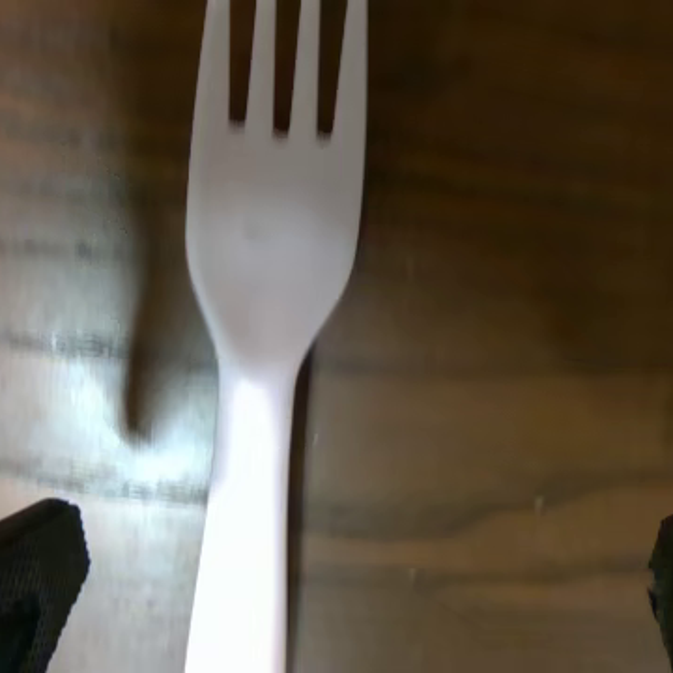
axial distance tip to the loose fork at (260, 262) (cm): 1.9
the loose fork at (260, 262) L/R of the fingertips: left
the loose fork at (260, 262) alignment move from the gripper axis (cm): 1.6 to the left; 4.2 up
